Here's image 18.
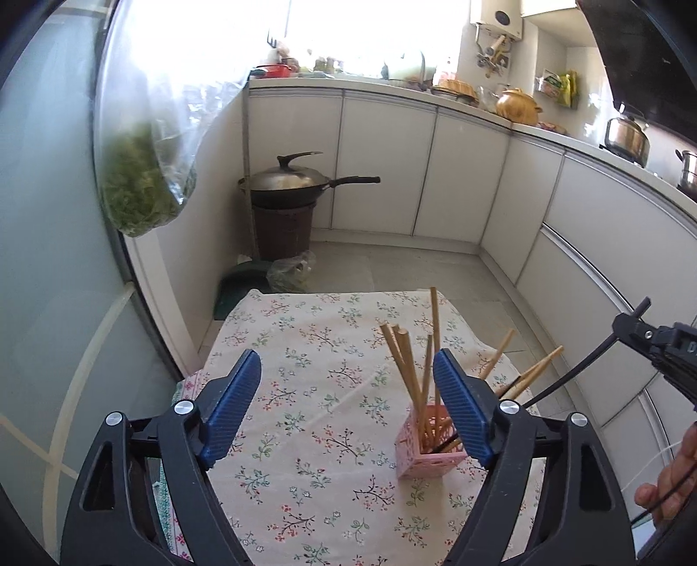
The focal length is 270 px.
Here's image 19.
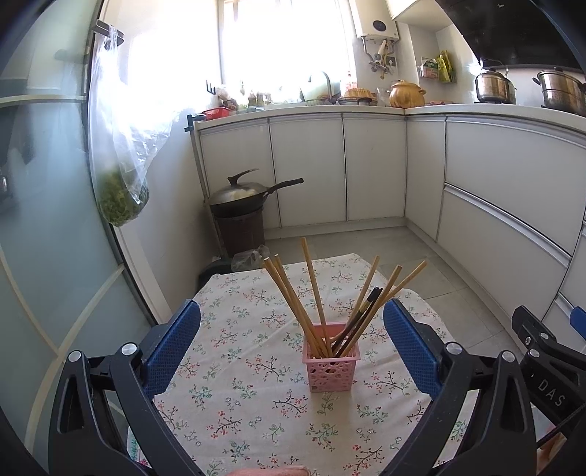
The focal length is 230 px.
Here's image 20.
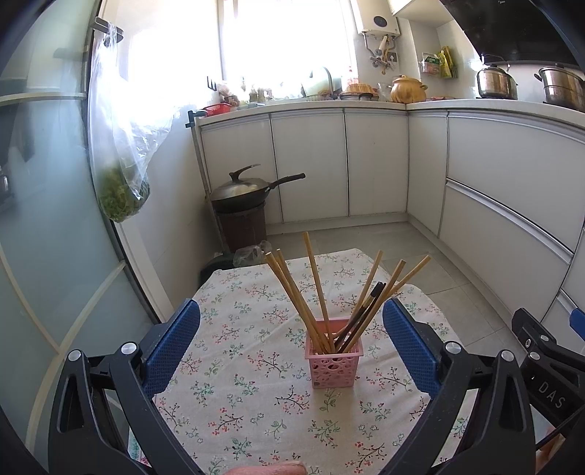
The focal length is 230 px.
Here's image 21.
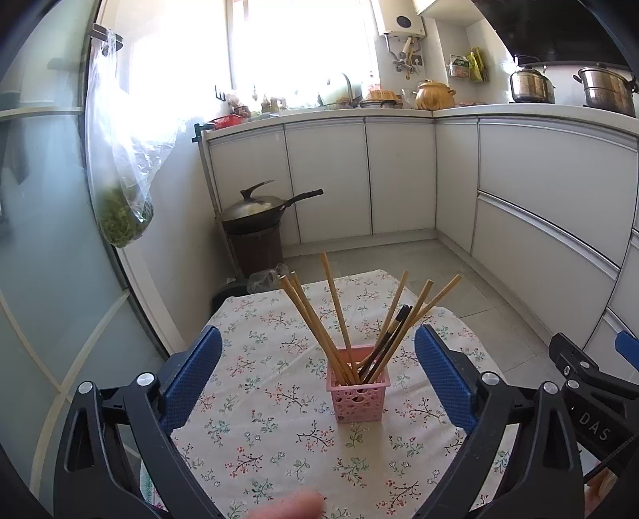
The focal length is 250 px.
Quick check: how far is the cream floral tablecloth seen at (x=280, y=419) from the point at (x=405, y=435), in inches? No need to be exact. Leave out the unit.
8
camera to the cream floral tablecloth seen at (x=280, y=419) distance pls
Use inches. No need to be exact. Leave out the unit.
13
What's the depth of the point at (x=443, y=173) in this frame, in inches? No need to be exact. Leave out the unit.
45
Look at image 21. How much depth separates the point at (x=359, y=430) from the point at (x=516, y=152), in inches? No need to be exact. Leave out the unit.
11
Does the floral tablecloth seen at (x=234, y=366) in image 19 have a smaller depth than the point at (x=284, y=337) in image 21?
yes
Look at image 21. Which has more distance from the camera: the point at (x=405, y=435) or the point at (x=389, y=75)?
point at (x=389, y=75)
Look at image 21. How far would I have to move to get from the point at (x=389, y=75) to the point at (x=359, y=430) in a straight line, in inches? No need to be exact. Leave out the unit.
78
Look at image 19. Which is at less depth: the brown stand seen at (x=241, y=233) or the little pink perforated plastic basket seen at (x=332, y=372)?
little pink perforated plastic basket
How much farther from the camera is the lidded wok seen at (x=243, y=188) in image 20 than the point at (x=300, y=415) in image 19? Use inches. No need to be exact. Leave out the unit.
28
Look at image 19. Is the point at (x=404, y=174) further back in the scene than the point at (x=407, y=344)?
yes
